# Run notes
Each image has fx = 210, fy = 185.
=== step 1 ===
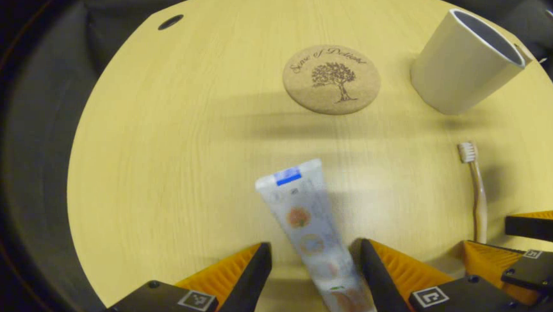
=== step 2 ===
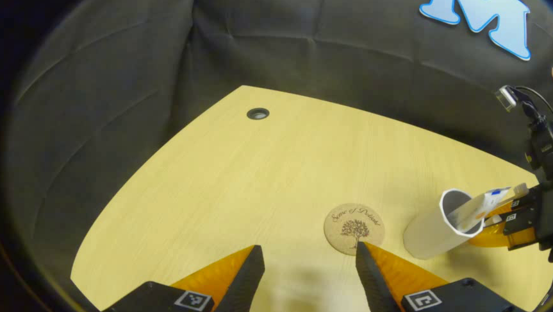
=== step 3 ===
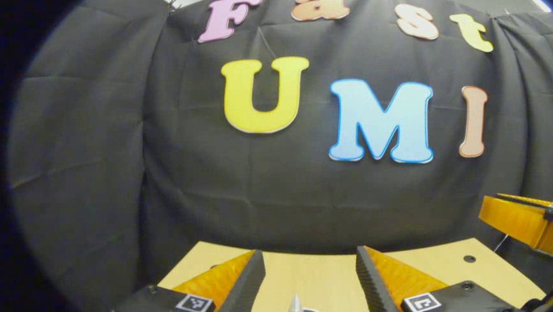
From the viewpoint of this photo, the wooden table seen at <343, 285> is 47.3 centimeters away.
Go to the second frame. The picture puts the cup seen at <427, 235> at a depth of 20.9 centimeters.
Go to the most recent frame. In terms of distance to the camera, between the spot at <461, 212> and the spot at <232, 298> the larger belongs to the spot at <461, 212>.
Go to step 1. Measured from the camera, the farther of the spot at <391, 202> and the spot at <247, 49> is the spot at <247, 49>.
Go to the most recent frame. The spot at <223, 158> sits 75.4 centimeters from the camera.
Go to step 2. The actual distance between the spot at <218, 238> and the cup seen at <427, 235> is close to 31.8 centimeters.
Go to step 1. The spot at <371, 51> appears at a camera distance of 17.8 centimeters.
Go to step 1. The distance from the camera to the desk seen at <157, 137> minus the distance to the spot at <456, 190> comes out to 6.0 centimeters.
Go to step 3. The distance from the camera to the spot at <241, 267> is 11.6 centimeters.
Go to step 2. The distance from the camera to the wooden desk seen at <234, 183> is 37.2 centimeters.
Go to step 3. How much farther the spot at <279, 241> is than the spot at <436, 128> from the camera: 23.8 centimeters.
